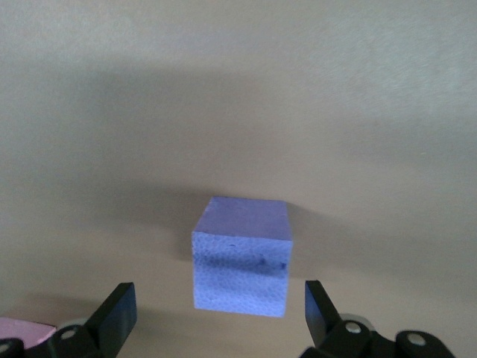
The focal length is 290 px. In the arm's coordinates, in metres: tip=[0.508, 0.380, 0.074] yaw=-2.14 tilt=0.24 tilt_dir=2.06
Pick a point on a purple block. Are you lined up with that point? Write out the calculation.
Purple block: at (241, 256)
Going straight down, the gripper lands at: (224, 272)
Gap right in the picture ≈ 0.010 m
Gap up in the picture ≈ 0.011 m
Picture right, in the arm's axes = (cos(yaw), sin(yaw)) = (cos(-2.14), sin(-2.14)) = (-0.539, -0.842)
Picture up, in the arm's axes = (-sin(yaw), cos(yaw)) = (0.842, -0.539)
Move = gap right × picture right + gap up × picture up = 0.010 × (-0.539, -0.842) + 0.011 × (0.842, -0.539) = (0.004, -0.014) m
Target = tip + move = (0.508, 0.380) + (0.004, -0.014) = (0.512, 0.366) m
Distance to move = √(0.004² + (-0.014)²) = 0.015 m
Lined up (within 0.02 m)? 0.015 < 0.02, so yes
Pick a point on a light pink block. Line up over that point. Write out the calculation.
Light pink block: at (23, 328)
Going straight down, the gripper lands at: (224, 272)
Gap right in the picture ≈ -0.219 m
Gap up in the picture ≈ -0.123 m
Picture right, in the arm's axes = (cos(yaw), sin(yaw)) = (cos(-2.14), sin(-2.14)) = (-0.539, -0.842)
Picture up, in the arm's axes = (-sin(yaw), cos(yaw)) = (0.842, -0.539)
Move = gap right × picture right + gap up × picture up = -0.219 × (-0.539, -0.842) + (-0.123) × (0.842, -0.539) = (0.014, 0.251) m
Target = tip + move = (0.508, 0.380) + (0.014, 0.251) = (0.522, 0.631) m
Distance to move = √(0.014² + 0.251²) = 0.251 m
Lined up already (within 0.02 m)? 0.251 ≥ 0.02, so no
